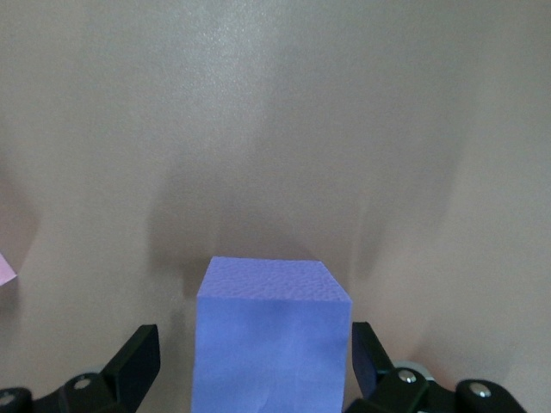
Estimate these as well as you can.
(1) Estimate depth: the spot at pixel (281, 375). Answer in meters. Return JSON.
Solution: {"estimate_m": 0.122}
(2) Range to the purple cube at (271, 335), in meters? Return JSON.
Solution: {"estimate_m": 0.120}
(3) How far back from the lens is the spot at pixel (188, 36), in meters? Return JSON.
Solution: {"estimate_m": 0.168}
(4) Does the spot at pixel (225, 338) or the spot at pixel (246, 78) sit farther from the camera? Return JSON.
Solution: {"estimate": "spot at pixel (246, 78)"}
